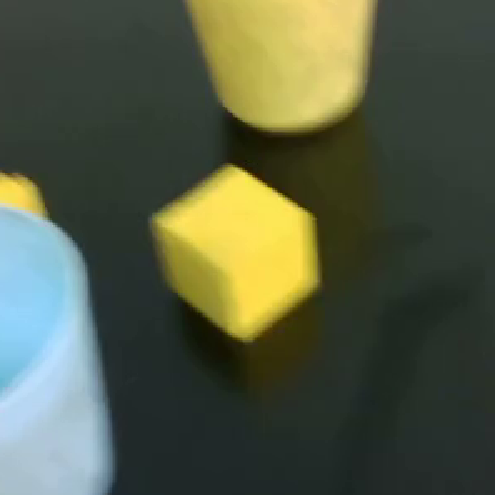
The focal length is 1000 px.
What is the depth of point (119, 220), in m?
0.348
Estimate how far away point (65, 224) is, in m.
0.351
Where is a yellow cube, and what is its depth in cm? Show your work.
Position in the image: (235, 244)
Edges: (180, 295), (295, 204)
Size in pixels = √((295 - 180)² + (295 - 204)²) = 147 px
Physical size ≈ 4.7 cm
Depth = focal length · physical size / size in pixels = 1000 · 4.7 / 147 = 32.0 cm
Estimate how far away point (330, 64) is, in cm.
35.6
